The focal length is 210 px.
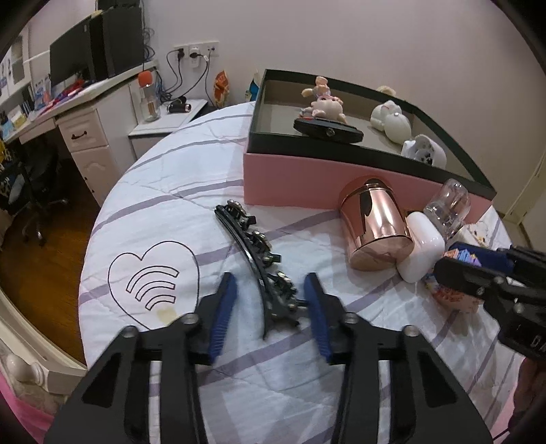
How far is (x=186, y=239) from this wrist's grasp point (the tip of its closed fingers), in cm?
5.9

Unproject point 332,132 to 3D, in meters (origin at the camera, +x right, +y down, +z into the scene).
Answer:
(0.038, -0.054, 0.110)

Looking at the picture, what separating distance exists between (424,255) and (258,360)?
0.12 m

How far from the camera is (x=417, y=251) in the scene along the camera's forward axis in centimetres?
11.3

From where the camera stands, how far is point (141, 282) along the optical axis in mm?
108

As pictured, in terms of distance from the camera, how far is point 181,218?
0.463ft

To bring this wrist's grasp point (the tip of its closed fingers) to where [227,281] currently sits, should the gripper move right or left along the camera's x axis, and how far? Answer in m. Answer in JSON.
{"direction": "left", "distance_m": 0.021}

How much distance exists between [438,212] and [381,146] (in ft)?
0.52

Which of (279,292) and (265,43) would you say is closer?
(279,292)

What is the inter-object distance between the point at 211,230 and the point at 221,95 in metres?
1.01

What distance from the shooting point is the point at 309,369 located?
3.51 inches

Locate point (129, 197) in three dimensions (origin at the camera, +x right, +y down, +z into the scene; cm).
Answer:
(-11.8, -2.3, 15.0)

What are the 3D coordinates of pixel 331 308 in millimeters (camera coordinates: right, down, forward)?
(28, 37, 85)

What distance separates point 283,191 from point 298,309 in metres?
0.08

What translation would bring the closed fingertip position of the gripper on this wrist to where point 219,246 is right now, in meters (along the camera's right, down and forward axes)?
(-0.031, -0.021, 0.001)

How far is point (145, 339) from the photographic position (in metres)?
0.06

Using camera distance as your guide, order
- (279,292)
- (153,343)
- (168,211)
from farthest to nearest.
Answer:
(168,211) > (279,292) > (153,343)

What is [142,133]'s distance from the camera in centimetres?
76.4

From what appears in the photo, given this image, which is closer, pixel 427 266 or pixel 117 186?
pixel 427 266

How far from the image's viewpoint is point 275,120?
0.25 m

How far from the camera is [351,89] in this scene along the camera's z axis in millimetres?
271

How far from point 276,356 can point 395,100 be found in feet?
1.32

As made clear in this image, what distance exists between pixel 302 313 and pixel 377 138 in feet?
0.86

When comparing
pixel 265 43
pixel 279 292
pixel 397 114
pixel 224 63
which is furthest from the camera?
pixel 224 63

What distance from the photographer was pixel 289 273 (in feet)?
0.41

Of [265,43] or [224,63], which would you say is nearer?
[265,43]

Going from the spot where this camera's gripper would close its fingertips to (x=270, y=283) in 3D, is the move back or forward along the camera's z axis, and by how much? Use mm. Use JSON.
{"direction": "back", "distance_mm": 19}
